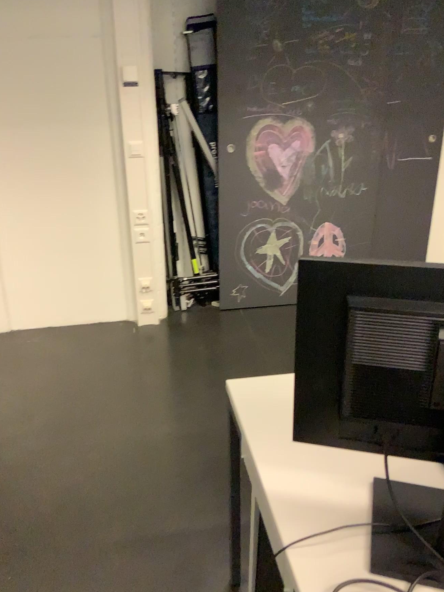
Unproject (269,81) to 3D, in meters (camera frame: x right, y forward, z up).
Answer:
(0.27, 3.09, 1.23)

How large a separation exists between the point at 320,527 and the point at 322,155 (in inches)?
106

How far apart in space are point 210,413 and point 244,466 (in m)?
1.31

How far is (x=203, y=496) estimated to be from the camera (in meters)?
2.05

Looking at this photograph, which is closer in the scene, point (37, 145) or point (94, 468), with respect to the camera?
point (94, 468)

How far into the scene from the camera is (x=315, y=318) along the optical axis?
0.89 m

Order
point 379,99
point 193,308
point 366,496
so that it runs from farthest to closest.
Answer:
point 193,308
point 379,99
point 366,496

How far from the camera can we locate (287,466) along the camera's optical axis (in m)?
1.13

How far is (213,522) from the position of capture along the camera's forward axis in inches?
76.1

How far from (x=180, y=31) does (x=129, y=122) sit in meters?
0.70

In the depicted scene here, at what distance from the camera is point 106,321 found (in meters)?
3.46

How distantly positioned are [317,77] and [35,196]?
1.78 m

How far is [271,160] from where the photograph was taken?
129 inches

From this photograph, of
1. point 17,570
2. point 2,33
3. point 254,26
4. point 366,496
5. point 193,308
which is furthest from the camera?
point 193,308

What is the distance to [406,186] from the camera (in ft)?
11.5

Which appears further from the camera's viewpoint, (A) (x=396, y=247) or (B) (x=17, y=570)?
(A) (x=396, y=247)

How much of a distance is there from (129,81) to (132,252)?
0.96 meters

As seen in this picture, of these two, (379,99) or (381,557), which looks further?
(379,99)

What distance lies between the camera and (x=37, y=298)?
3.33 metres

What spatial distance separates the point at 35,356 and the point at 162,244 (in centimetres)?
105

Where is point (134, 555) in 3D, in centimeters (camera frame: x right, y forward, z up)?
(-29, 182, -86)

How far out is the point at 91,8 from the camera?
2.76 meters

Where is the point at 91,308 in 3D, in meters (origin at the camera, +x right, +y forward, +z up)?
(-0.83, 3.42, -0.08)
